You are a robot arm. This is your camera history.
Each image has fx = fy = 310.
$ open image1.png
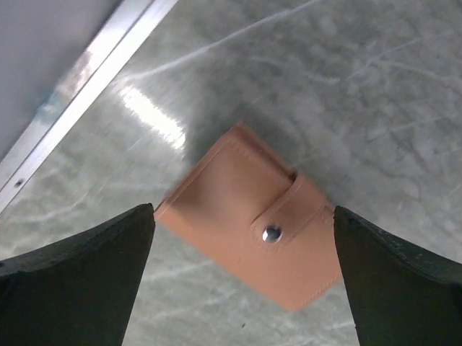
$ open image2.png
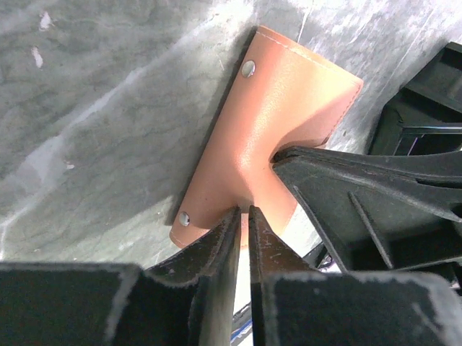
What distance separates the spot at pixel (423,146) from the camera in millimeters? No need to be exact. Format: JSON {"estimate_mm": 360}
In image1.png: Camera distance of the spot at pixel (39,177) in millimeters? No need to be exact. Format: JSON {"estimate_mm": 200}
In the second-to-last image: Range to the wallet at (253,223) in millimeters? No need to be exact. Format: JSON {"estimate_mm": 160}
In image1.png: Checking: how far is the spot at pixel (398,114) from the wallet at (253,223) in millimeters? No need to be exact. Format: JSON {"estimate_mm": 94}
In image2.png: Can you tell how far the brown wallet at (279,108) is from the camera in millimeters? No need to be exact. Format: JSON {"estimate_mm": 126}
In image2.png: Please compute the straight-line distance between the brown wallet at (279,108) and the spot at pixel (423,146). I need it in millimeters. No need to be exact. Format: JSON {"estimate_mm": 318}
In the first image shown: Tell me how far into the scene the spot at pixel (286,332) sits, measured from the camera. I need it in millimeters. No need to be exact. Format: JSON {"estimate_mm": 239}
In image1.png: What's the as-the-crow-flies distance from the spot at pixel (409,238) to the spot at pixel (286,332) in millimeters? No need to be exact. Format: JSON {"estimate_mm": 119}
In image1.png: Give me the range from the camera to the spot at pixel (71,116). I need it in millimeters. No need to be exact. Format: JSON {"estimate_mm": 180}
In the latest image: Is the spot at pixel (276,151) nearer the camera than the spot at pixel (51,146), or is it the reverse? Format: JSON {"estimate": "spot at pixel (51,146)"}
